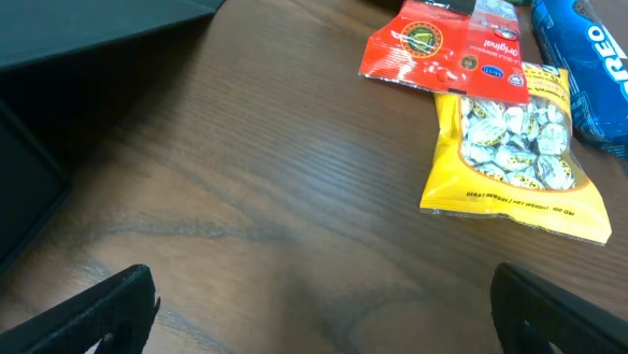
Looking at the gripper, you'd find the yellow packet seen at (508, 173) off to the right in this shot.
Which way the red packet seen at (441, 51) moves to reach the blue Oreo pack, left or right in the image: right.
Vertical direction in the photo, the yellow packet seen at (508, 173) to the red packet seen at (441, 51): up.
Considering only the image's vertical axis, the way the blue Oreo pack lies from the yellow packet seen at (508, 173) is up.
